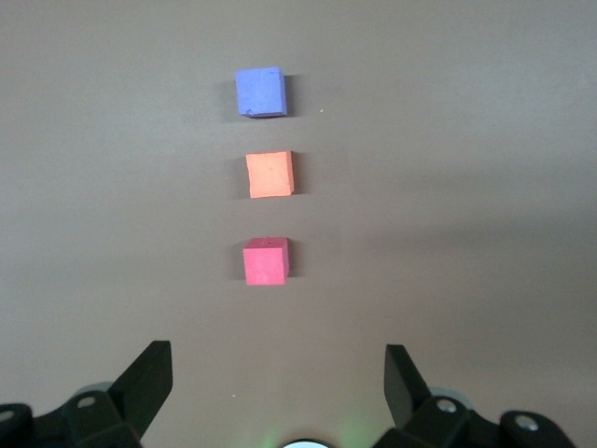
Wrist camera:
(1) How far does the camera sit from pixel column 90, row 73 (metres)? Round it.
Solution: 0.56 m
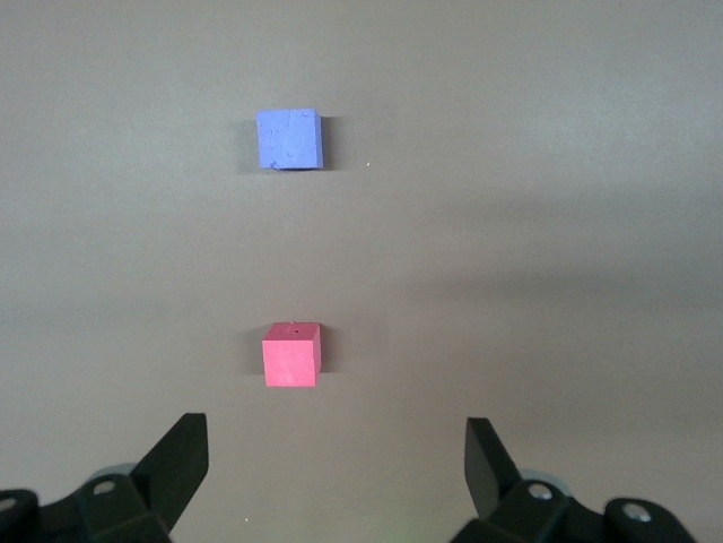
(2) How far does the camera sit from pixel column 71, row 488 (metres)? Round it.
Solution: 0.63 m
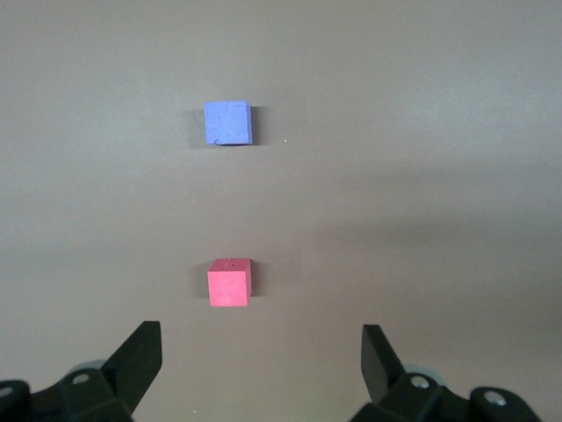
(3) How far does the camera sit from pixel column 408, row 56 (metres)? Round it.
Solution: 0.52 m
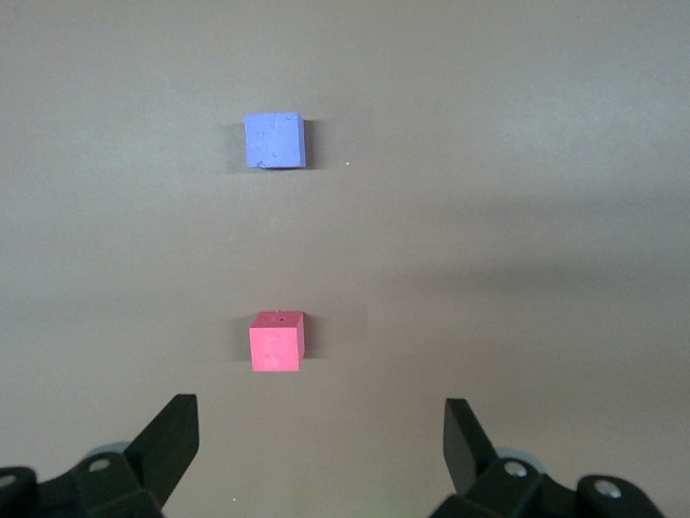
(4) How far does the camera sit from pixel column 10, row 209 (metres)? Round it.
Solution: 0.55 m
